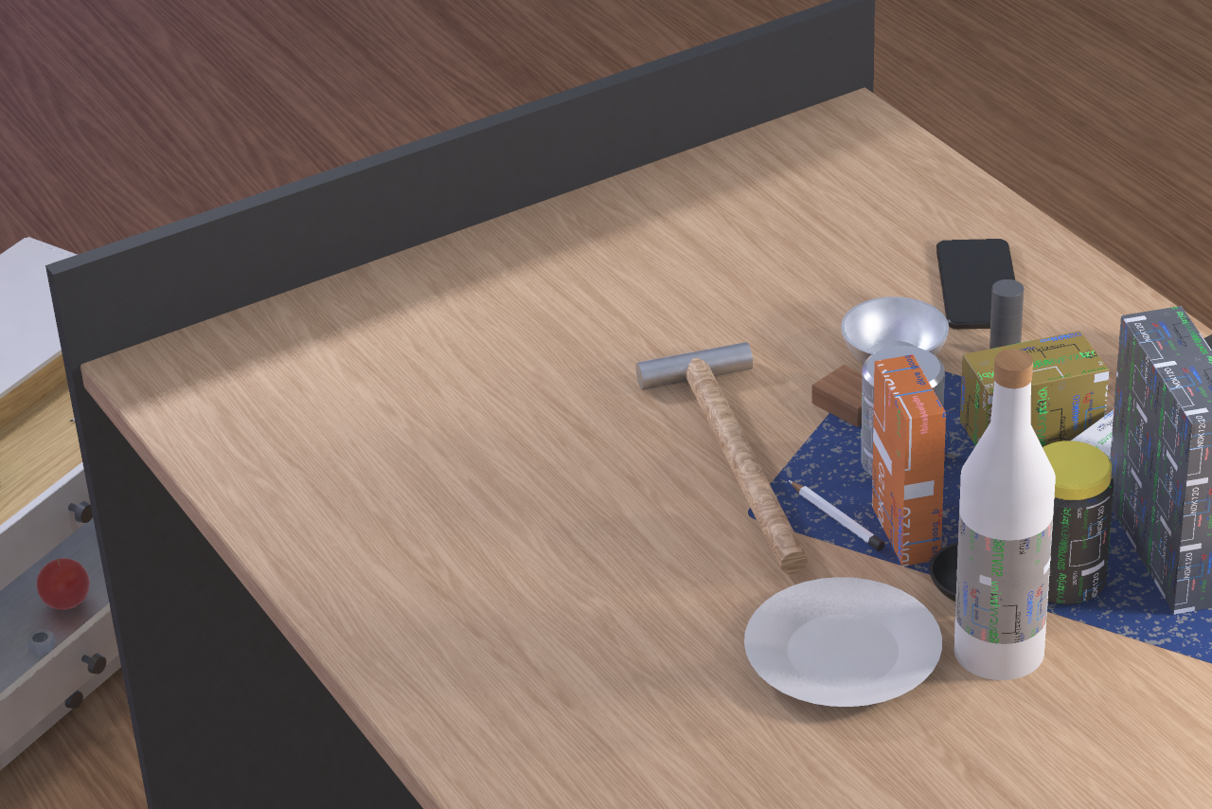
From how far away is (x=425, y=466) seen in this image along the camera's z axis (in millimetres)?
2653

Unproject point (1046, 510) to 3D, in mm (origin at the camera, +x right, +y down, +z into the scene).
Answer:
(355, 85, 2290)

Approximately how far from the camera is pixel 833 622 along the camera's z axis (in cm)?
244.2

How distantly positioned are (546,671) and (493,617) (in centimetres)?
8.7

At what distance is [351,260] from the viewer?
9.604ft

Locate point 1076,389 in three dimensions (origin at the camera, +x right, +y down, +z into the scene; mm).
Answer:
(430, -13, 2600)

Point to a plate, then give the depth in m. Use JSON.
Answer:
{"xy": [843, 641], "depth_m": 2.421}

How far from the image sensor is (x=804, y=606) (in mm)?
2452

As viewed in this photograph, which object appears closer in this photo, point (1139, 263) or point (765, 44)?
point (765, 44)

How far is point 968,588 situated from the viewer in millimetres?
2342

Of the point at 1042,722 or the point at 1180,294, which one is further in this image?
the point at 1180,294

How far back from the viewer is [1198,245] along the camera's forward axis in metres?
4.621

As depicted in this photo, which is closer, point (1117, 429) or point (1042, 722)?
point (1042, 722)

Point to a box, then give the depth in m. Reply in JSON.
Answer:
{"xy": [908, 458], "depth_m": 2.435}

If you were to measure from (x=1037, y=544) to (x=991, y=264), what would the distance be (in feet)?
2.054

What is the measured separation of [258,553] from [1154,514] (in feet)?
2.603

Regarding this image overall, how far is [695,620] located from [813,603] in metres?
0.103

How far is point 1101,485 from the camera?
2384 mm

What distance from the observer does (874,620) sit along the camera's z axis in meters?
2.441
